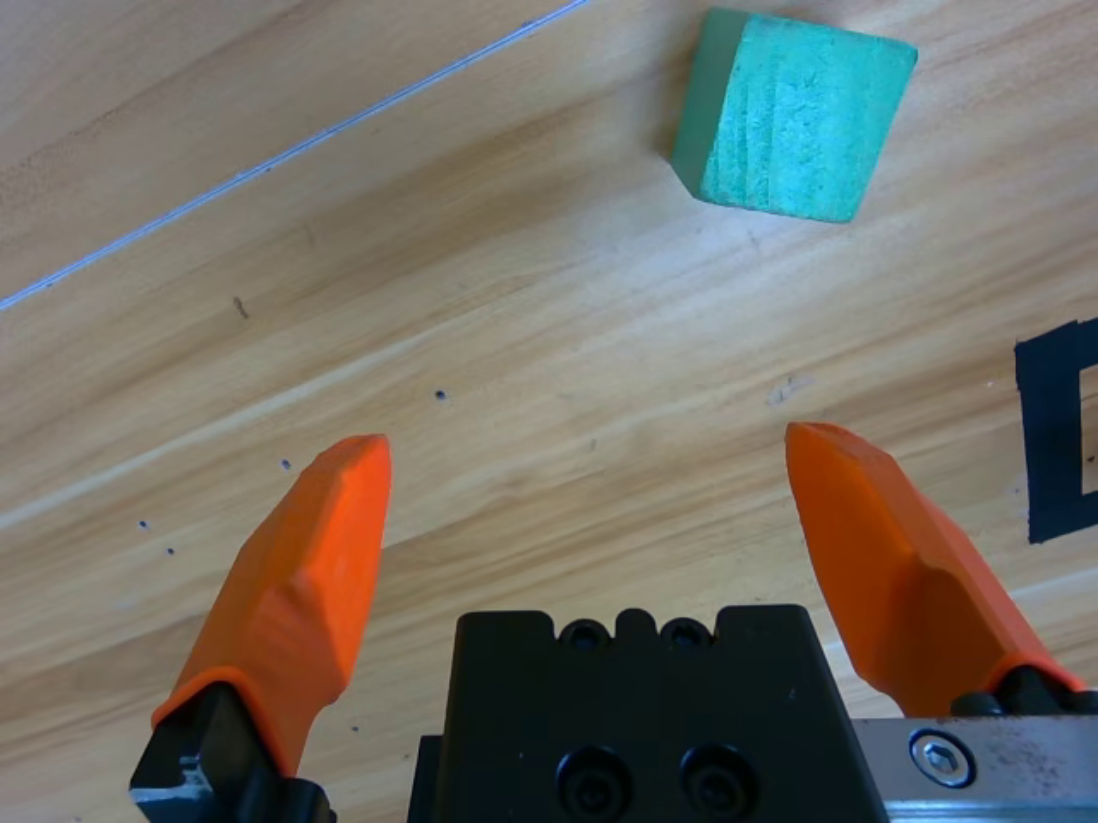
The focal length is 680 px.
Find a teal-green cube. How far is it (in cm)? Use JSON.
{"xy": [791, 107], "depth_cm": 15.1}
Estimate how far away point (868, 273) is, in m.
0.216
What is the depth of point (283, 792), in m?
0.079
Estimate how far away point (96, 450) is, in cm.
24.8
